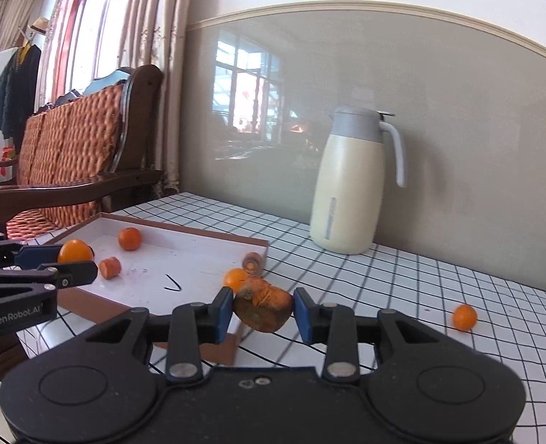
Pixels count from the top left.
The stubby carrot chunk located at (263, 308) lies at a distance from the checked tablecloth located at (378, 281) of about 35.4cm.
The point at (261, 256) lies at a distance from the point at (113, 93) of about 73.0cm.
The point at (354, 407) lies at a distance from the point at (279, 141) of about 66.9cm.
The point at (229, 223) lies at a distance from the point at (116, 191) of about 36.9cm.
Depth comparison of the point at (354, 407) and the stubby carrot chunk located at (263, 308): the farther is the stubby carrot chunk located at (263, 308).
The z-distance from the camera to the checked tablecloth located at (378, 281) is 42.3cm.
